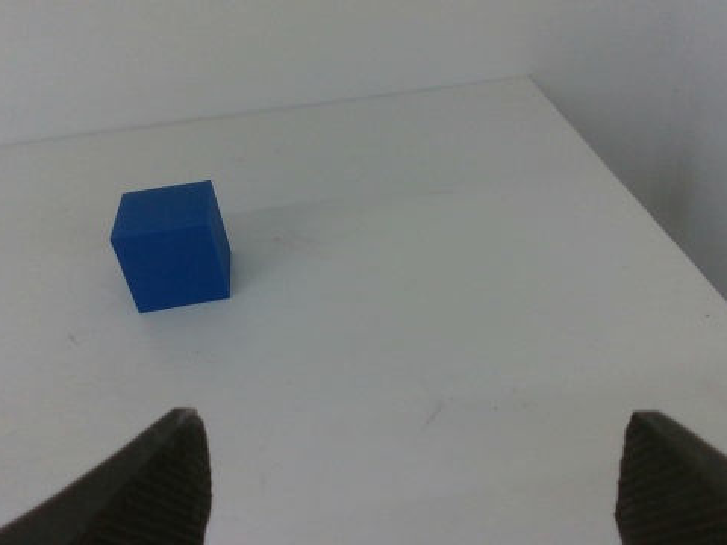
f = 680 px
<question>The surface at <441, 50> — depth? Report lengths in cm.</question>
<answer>60.8 cm.</answer>
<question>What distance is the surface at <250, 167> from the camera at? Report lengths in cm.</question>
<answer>53.1 cm.</answer>
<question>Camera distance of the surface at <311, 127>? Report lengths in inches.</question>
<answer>23.0 in.</answer>
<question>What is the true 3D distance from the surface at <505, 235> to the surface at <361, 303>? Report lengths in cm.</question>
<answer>10.5 cm.</answer>
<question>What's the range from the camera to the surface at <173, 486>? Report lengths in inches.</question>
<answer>3.9 in.</answer>
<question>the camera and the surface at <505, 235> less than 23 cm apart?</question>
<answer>No.</answer>
